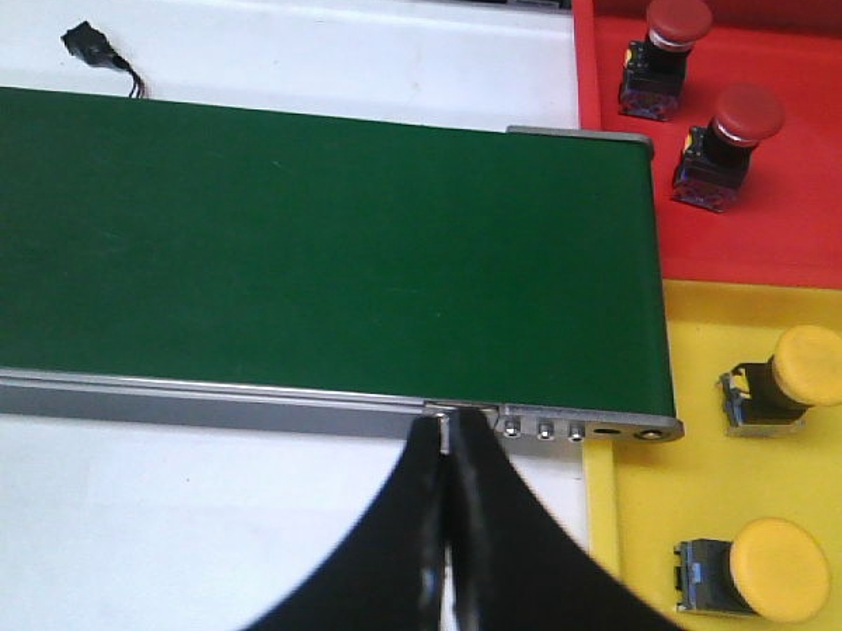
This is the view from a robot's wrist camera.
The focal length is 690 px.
<question>Which of these is nearer to the robot's fingertips: the red tray at pixel x=811, y=220 or the yellow button at pixel x=778, y=564?</question>
<answer>The closer one is the yellow button.</answer>
<question>Sideways move to line up with the red button at pixel x=678, y=14, please. Measure in mm. Roughly is fine.</question>
<answer>For the red button at pixel x=678, y=14: 130mm right.</answer>
<question>State the up/down offset of the yellow tray at pixel x=828, y=477 from the gripper's pointing line in the end effector's frame. Measure in mm. Roughly is fine.</question>
<answer>Moving 151mm down aligns it.</answer>
<question>Going 300mm along the direction the fingers point: short of the yellow tray at pixel x=828, y=477 still? Answer yes or no.</question>
<answer>no</answer>
<question>To center the gripper on the yellow tray at pixel x=828, y=477, go left or right?</question>
<answer>From what I can see, right.</answer>
<question>which way in the cam pic up or down so the jaws face the red button at pixel x=678, y=14</question>
<answer>Nudge it up.</answer>
